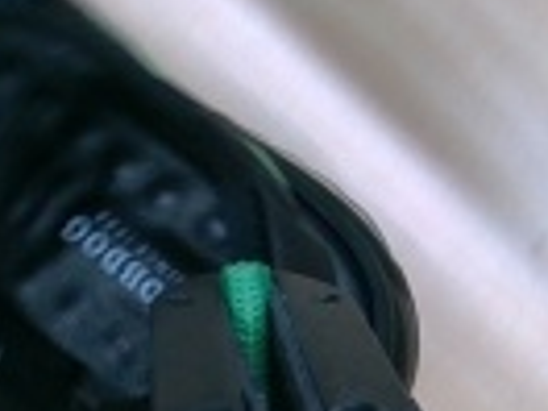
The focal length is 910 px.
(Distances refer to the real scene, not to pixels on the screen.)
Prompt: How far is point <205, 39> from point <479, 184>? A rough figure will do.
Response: Estimated: 0.07 m.

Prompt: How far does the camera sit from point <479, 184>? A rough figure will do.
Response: 0.23 m or so.

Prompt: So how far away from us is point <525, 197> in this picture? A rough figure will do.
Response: Roughly 0.23 m.

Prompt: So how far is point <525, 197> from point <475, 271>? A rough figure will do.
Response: That's roughly 0.02 m.

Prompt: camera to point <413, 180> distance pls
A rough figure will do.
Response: Around 0.22 m.

